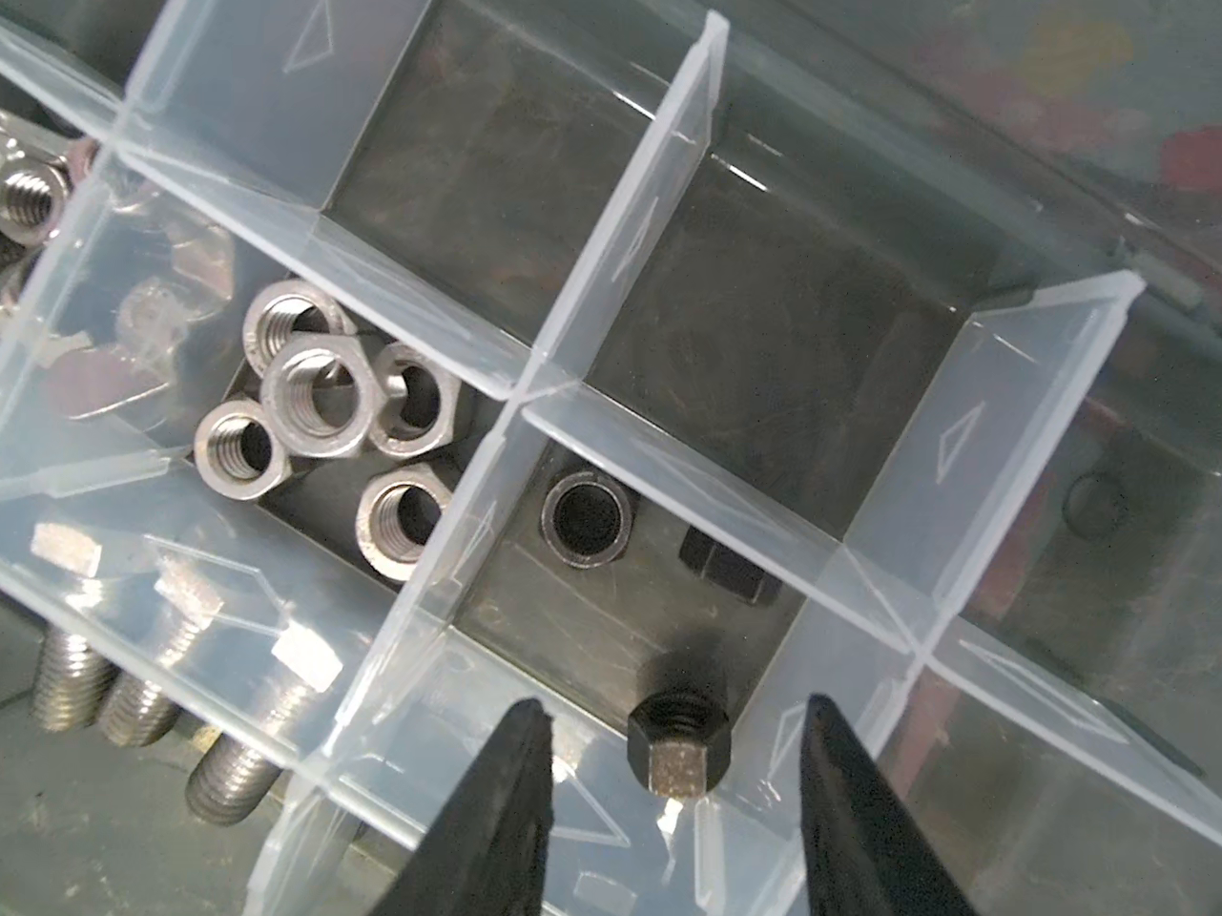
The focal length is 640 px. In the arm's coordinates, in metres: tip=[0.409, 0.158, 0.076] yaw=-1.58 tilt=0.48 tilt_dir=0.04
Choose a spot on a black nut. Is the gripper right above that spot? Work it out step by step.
Black nut: pixel (681, 748)
Where the gripper would land: (675, 606)
Gap right in the picture: about 0.002 m
Gap up in the picture: about -0.022 m
Picture right, in the arm's axes = (cos(yaw), sin(yaw)) = (cos(-1.58), sin(-1.58)) = (-0.009, -1.000)
Picture up, in the arm's axes = (-sin(yaw), cos(yaw)) = (1.000, -0.009)
Move = gap right * picture right + gap up * picture up = 0.002 * (-0.009, -1.000) + (-0.022) * (1.000, -0.009) = (-0.022, -0.002) m
Goal = tip + move = (0.409, 0.158) + (-0.022, -0.002) = (0.387, 0.156) m
Length of the move = sqrt((-0.022)^2 + (-0.002)^2) = 0.022 m
Lined up (within 0.02 m)? 0.022 >= 0.02, so no
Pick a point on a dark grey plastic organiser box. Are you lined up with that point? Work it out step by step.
Dark grey plastic organiser box: pixel (1049, 72)
Where the gripper would land: (675, 606)
Gap right in the picture: about 0.089 m
Gap up in the picture: about 0.119 m
Picture right, in the arm's axes = (cos(yaw), sin(yaw)) = (cos(-1.58), sin(-1.58)) = (-0.009, -1.000)
Picture up, in the arm's axes = (-sin(yaw), cos(yaw)) = (1.000, -0.009)
Move = gap right * picture right + gap up * picture up = 0.089 * (-0.009, -1.000) + 0.119 * (1.000, -0.009) = (0.118, -0.090) m
Goal = tip + move = (0.409, 0.158) + (0.118, -0.090) = (0.527, 0.068) m
Length of the move = sqrt(0.118^2 + (-0.090)^2) = 0.148 m
Lined up (within 0.02 m)? 0.148 >= 0.02, so no
